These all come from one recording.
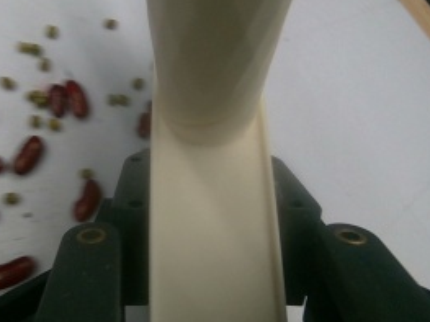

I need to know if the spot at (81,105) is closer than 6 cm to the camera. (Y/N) N
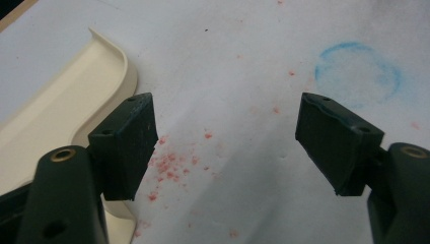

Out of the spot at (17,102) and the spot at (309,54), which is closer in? The spot at (309,54)
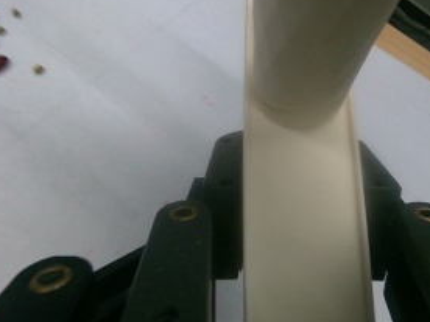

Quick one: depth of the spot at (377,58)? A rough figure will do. Approximately 32 cm
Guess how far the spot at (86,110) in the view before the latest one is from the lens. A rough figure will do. Approximately 18 cm
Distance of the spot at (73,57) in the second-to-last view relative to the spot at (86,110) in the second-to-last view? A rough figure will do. Approximately 8 cm
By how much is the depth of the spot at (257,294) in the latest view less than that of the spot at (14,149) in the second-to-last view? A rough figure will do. 11 cm
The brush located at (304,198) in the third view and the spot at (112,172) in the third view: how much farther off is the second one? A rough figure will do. Approximately 12 cm
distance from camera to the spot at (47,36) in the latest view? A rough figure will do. Approximately 23 cm
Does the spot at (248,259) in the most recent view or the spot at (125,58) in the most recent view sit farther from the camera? The spot at (125,58) in the most recent view
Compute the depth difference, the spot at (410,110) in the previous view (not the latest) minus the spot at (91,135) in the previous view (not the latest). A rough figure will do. Approximately 4 cm
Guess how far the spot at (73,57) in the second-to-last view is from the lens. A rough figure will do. Approximately 22 cm
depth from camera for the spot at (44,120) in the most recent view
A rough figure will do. Approximately 20 cm
